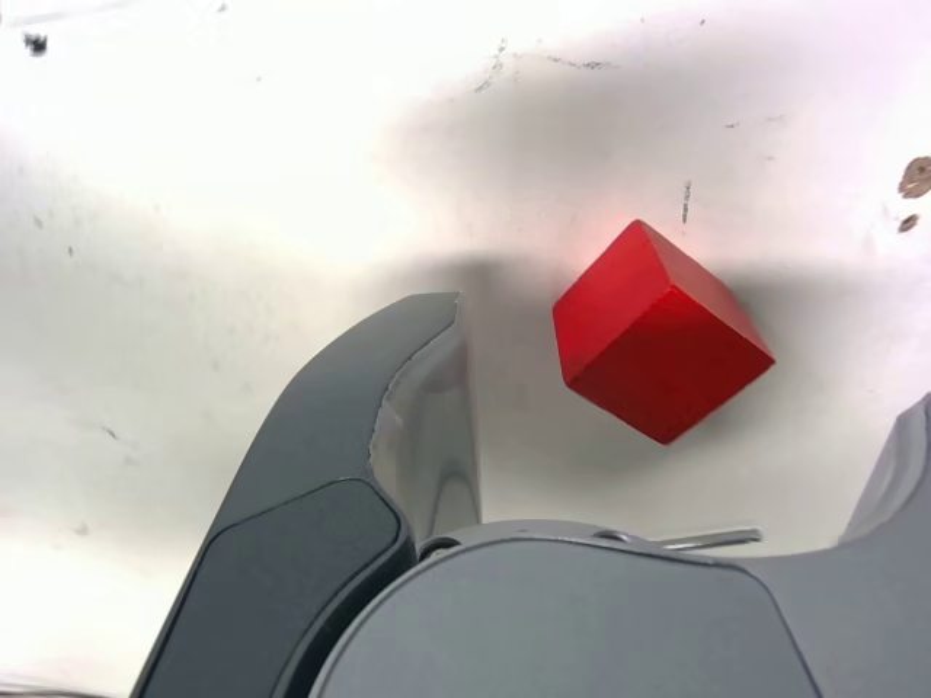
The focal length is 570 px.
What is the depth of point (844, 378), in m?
0.20
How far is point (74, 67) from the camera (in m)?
0.15
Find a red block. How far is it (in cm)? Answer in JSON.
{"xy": [658, 341], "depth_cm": 13.2}
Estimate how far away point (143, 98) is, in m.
0.15
